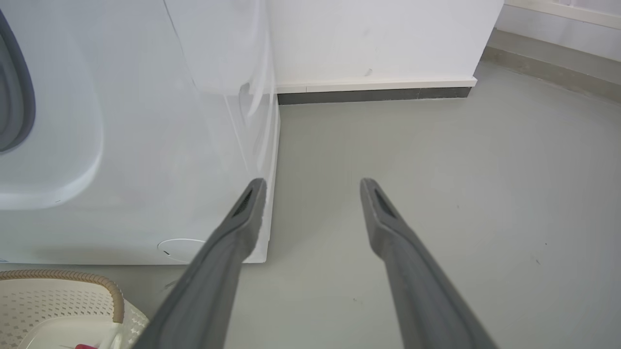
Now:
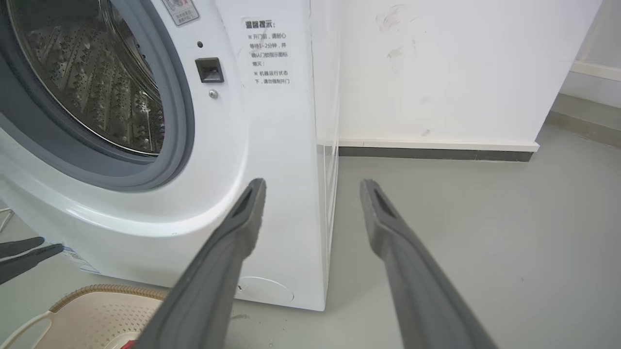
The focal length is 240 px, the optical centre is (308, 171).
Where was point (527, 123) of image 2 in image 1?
[465, 56]
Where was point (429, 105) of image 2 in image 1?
[369, 40]
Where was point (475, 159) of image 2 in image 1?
[417, 98]
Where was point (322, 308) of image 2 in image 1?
[263, 260]
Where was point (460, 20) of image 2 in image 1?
out of view
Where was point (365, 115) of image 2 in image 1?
[303, 54]
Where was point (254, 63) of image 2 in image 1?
out of view
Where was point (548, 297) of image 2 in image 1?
[480, 222]
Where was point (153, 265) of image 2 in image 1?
[56, 244]
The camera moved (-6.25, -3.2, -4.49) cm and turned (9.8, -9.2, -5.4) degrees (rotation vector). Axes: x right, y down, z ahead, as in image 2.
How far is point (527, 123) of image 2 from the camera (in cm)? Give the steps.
In image 1: (465, 56)
Lens distortion: too large to triangulate
Depth ≈ 75.8 cm
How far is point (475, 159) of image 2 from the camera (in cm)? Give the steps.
In image 1: (417, 98)
Lens distortion: small
Corrected for the turn = (417, 98) rotated by (-9.8, 9.2, 5.4) degrees = (468, 149)
Shift in y = 149 - 159 = -10 px
Pixels from centre = 149 - 171 = -22 px
Depth = (focal length · move down - pixels from centre · move ahead) / shift = (240 · (-3.2) - (-22) · (-4.49)) / (-10) = (-768 - 98.78) / (-10) = -866.78 / (-10) = 86.7 cm
